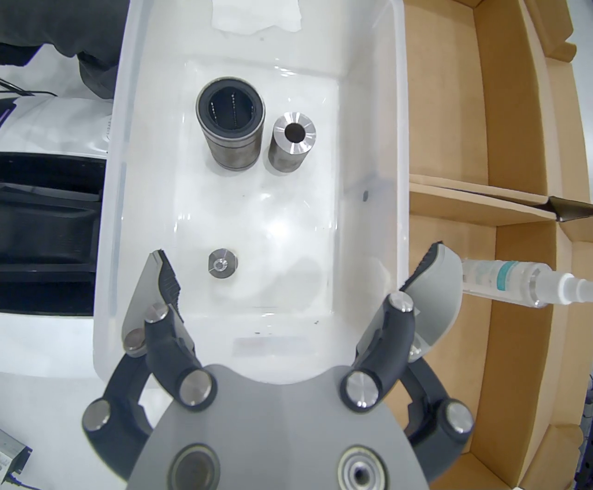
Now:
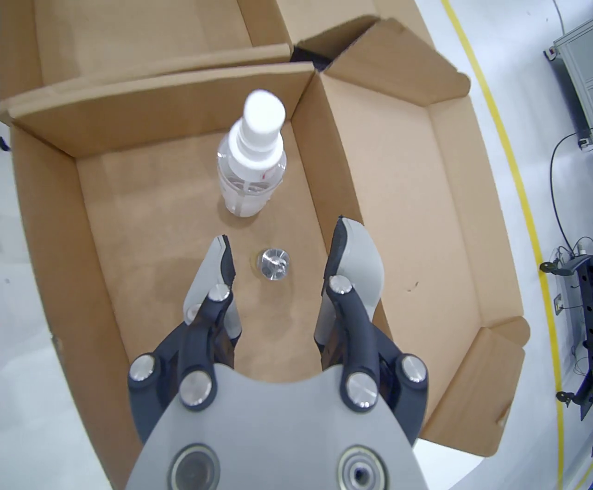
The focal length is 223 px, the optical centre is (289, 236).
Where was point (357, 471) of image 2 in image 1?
on the gripper
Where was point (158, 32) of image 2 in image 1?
[432, 129]
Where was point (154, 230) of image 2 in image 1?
hidden
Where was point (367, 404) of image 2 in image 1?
on the gripper
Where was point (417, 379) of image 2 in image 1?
on the gripper
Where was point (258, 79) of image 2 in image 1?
[523, 214]
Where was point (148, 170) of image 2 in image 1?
hidden
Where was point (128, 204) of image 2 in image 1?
hidden
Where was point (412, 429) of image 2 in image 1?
on the gripper
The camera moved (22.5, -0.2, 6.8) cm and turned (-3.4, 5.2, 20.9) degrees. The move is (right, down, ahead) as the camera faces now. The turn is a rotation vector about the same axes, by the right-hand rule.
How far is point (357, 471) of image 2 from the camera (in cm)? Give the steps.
Match in image 1: it moves with the camera, so can't triangulate
Estimated depth ≈ 4.5 cm
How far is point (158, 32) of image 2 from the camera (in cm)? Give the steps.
Match in image 1: (432, 129)
Lens distortion: too large to triangulate
Estimated depth ≈ 20.5 cm
